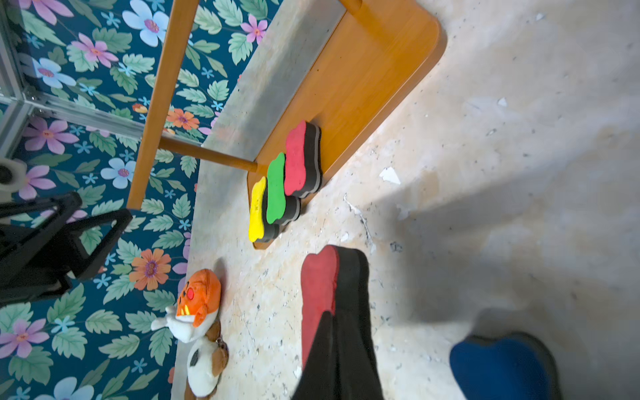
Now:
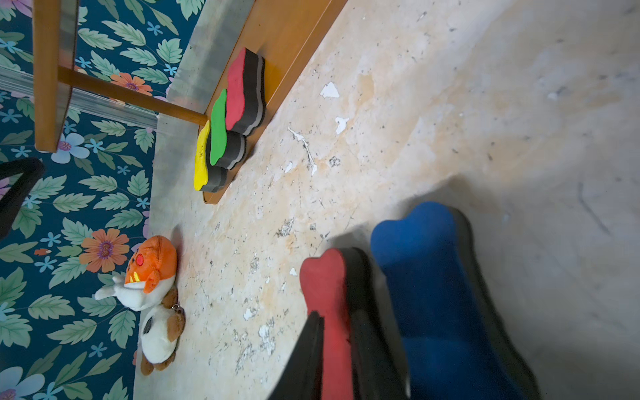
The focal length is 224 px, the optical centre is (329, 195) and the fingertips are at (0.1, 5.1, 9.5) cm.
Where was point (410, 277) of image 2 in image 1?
out of view
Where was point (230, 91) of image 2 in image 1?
[289, 158]
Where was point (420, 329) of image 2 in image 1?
out of view
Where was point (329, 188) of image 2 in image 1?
[390, 272]
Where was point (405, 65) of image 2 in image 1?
[473, 175]
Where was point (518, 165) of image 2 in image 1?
[607, 314]
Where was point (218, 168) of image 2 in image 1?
[273, 225]
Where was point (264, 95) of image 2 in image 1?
[320, 164]
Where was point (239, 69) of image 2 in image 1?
[299, 140]
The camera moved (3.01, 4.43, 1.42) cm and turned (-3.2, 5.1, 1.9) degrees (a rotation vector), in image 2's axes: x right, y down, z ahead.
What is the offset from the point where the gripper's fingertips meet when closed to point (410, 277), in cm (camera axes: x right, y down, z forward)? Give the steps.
Same point in image 1: out of view, so can't triangulate
Depth ≈ 7.9 cm
Right of the camera ≈ 2.9 cm
Down from the camera ≈ 2.7 cm
Offset = (right, down, depth) - fingertips = (2.9, 2.7, 7.9) - (0.1, 5.1, 9.5) = (2.8, -2.4, -1.6) cm
Is that point where the fingertips would close? no
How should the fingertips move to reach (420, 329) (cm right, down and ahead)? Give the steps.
Same point in image 1: out of view, so can't triangulate
Depth ≈ 7.7 cm
Right of the camera ≈ 3.1 cm
Down from the camera ≈ 4.3 cm
Offset = (right, down, depth) - fingertips = (3.1, 4.3, 7.7) - (0.1, 5.1, 9.5) = (3.0, -0.8, -1.8) cm
Is that point where the fingertips would close? maybe
